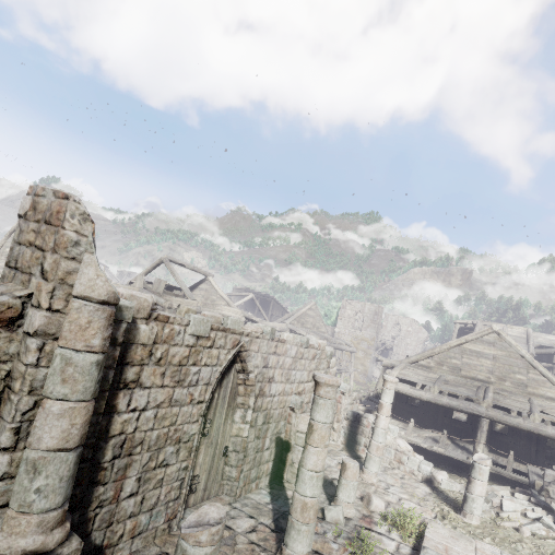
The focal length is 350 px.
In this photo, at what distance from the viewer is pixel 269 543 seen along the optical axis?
7.65 m

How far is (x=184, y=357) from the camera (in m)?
7.12

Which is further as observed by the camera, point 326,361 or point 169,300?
point 169,300

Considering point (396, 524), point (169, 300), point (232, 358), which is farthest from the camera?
point (169, 300)

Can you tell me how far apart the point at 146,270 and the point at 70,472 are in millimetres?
24857

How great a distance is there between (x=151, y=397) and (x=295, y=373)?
20.2ft

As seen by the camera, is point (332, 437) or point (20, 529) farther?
point (332, 437)

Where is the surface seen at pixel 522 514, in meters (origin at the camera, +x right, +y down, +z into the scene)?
(8.41, 8.14, 11.43)

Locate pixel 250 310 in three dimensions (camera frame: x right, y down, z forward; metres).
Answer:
(-4.57, 6.01, 60.13)

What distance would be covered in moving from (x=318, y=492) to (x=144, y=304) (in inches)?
207

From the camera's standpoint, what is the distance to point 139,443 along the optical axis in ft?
21.1

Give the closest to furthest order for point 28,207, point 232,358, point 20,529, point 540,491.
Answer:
point 20,529
point 28,207
point 232,358
point 540,491

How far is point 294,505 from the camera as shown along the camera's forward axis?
715 cm

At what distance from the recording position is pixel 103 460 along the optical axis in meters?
5.84

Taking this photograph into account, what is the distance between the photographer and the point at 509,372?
57.3 ft

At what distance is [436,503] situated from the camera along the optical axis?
12261mm

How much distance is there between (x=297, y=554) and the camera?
6.91 meters

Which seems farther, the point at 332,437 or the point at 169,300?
the point at 169,300

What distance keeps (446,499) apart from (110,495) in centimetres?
1220

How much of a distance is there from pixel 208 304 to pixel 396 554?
62.8 feet

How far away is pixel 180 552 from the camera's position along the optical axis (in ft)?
14.0

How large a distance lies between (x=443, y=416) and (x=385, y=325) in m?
56.4

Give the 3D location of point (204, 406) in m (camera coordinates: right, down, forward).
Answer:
(-1.63, 2.95, 7.80)
